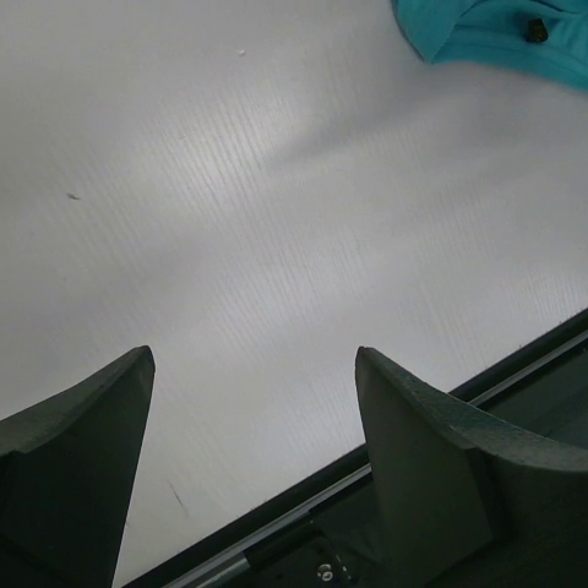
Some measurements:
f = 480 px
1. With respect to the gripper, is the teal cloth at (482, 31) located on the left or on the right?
Right
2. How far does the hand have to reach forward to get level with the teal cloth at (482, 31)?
Roughly 26.9 cm
